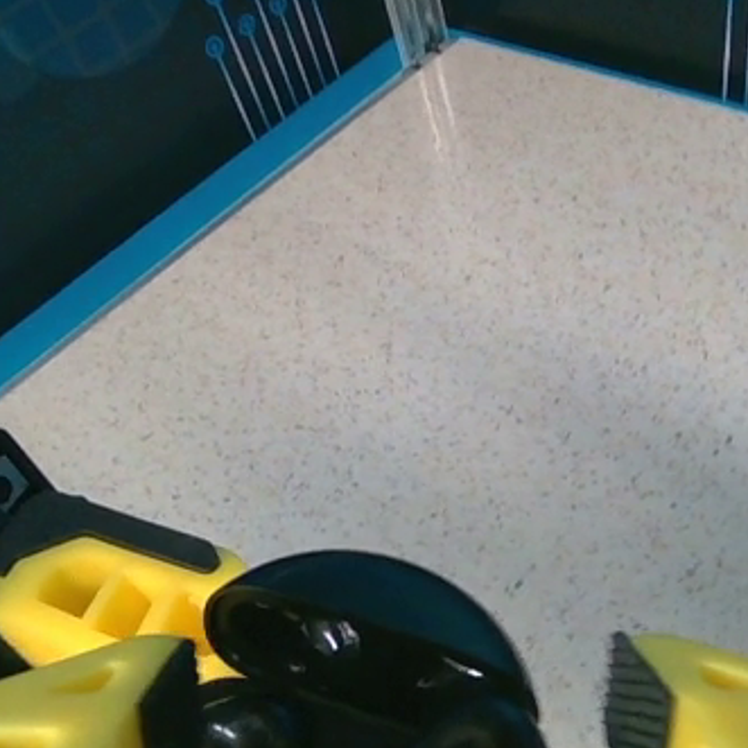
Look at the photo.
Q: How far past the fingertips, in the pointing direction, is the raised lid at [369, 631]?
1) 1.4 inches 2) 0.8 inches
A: 2
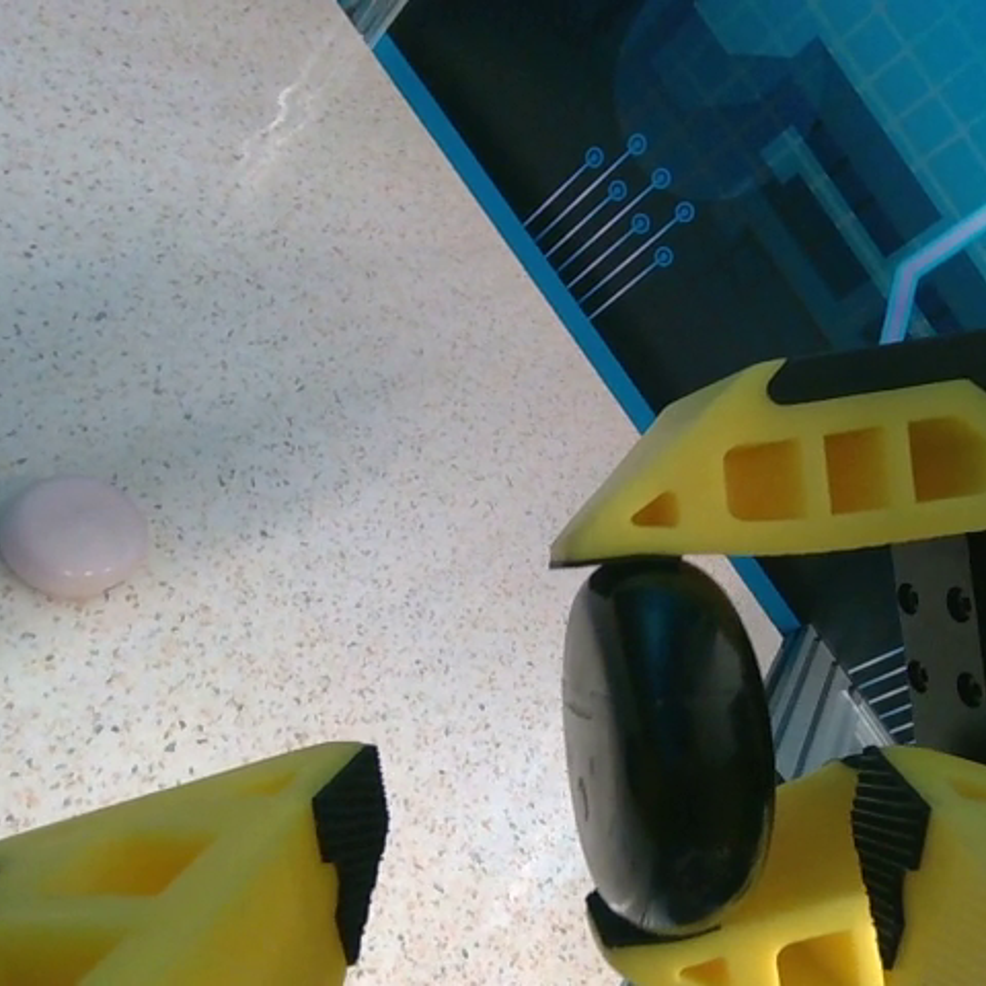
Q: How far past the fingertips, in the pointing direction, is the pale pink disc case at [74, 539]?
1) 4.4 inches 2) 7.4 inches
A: 2
